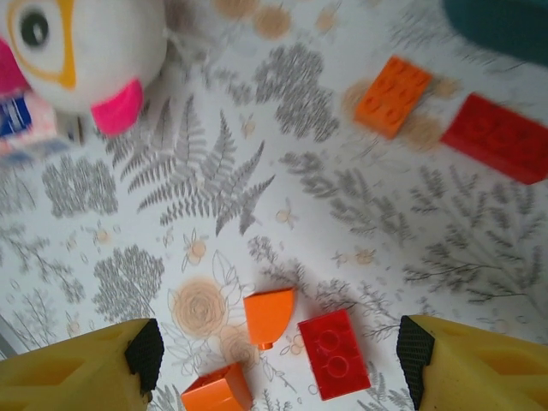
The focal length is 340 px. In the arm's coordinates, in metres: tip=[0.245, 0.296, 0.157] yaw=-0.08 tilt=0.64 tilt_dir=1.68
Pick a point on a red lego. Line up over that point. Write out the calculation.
Red lego: pixel (501, 150)
Spot straight below the gripper: (307, 294)
Error right in the picture ≈ 0.126 m
Error up in the picture ≈ 0.088 m
Picture right, in the arm's axes = (cos(yaw), sin(yaw)) = (cos(-0.08), sin(-0.08)) = (0.997, -0.080)
Picture up, in the arm's axes = (-sin(yaw), cos(yaw)) = (0.080, 0.997)
Move = error right × picture right + error up × picture up = 0.126 × (0.997, -0.080) + 0.088 × (0.080, 0.997) = (0.133, 0.078) m
Goal = tip + move = (0.245, 0.296) + (0.133, 0.078) = (0.378, 0.374) m
Length of the move = √(0.133² + 0.078²) = 0.154 m
Lined up before moving (within 0.02 m)? 0.154 ≥ 0.02, so no
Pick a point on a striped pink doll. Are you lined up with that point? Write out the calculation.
Striped pink doll: pixel (77, 51)
Spot straight below the gripper: (307, 294)
Error right in the picture ≈ -0.134 m
Error up in the picture ≈ 0.152 m
Picture right, in the arm's axes = (cos(yaw), sin(yaw)) = (cos(-0.08), sin(-0.08)) = (0.997, -0.080)
Picture up, in the arm's axes = (-sin(yaw), cos(yaw)) = (0.080, 0.997)
Move = error right × picture right + error up × picture up = -0.134 × (0.997, -0.080) + 0.152 × (0.080, 0.997) = (-0.121, 0.162) m
Goal = tip + move = (0.245, 0.296) + (-0.121, 0.162) = (0.124, 0.458) m
Length of the move = √((-0.121)² + 0.162²) = 0.202 m
Lined up (within 0.02 m)? 0.202 ≥ 0.02, so no
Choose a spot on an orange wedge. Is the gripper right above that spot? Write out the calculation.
Orange wedge: pixel (270, 317)
Spot straight below the gripper: (307, 294)
Error right in the picture ≈ -0.021 m
Error up in the picture ≈ -0.012 m
Picture right, in the arm's axes = (cos(yaw), sin(yaw)) = (cos(-0.08), sin(-0.08)) = (0.997, -0.080)
Picture up, in the arm's axes = (-sin(yaw), cos(yaw)) = (0.080, 0.997)
Move = error right × picture right + error up × picture up = -0.021 × (0.997, -0.080) + (-0.012) × (0.080, 0.997) = (-0.022, -0.010) m
Goal = tip + move = (0.245, 0.296) + (-0.022, -0.010) = (0.223, 0.286) m
Length of the move = √((-0.022)² + (-0.010)²) = 0.024 m
Lined up (within 0.02 m)? 0.024 ≥ 0.02, so no
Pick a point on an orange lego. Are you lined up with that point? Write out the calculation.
Orange lego: pixel (218, 390)
Spot straight below the gripper: (307, 294)
Error right in the picture ≈ -0.055 m
Error up in the picture ≈ -0.056 m
Picture right, in the arm's axes = (cos(yaw), sin(yaw)) = (cos(-0.08), sin(-0.08)) = (0.997, -0.080)
Picture up, in the arm's axes = (-sin(yaw), cos(yaw)) = (0.080, 0.997)
Move = error right × picture right + error up × picture up = -0.055 × (0.997, -0.080) + (-0.056) × (0.080, 0.997) = (-0.059, -0.051) m
Goal = tip + move = (0.245, 0.296) + (-0.059, -0.051) = (0.186, 0.245) m
Length of the move = √((-0.059)² + (-0.051)²) = 0.078 m
Lined up (within 0.02 m)? 0.078 ≥ 0.02, so no
